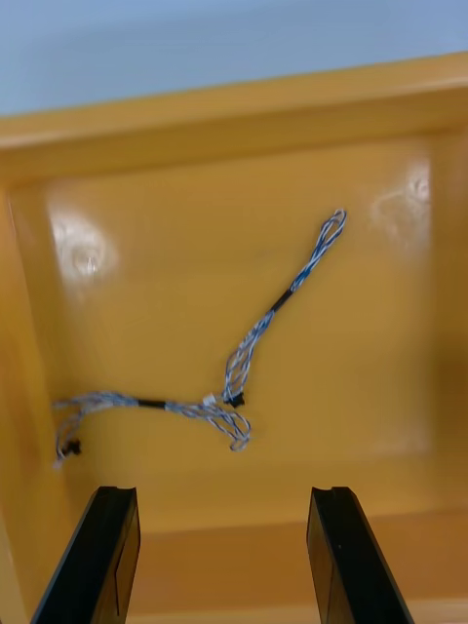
Measured from the camera, the closer of the spot at (33, 115) and the spot at (433, 593) is the spot at (33, 115).
Between the spot at (50, 40) and the spot at (44, 83), the distance is 27 mm.
The spot at (50, 40) sits 249 mm from the camera.
Looking at the spot at (167, 120) and the spot at (44, 83), the camera sits closer to the spot at (167, 120).
From the viewpoint of this photo, the spot at (43, 244) is 268 mm away.
The spot at (19, 87) is at a depth of 254 mm.
